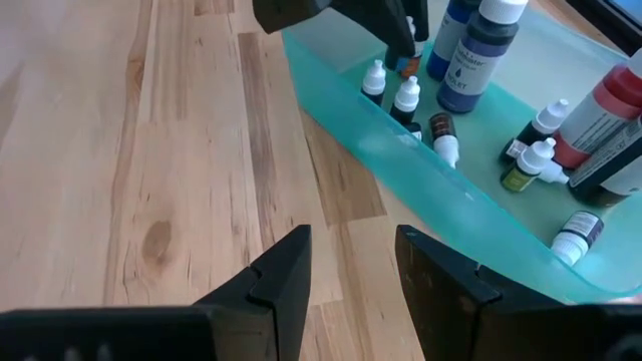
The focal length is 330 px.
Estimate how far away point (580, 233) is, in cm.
20.9
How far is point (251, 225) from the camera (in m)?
0.219
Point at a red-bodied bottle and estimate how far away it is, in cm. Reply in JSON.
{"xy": [609, 106], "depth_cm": 21.0}
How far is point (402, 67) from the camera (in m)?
0.295
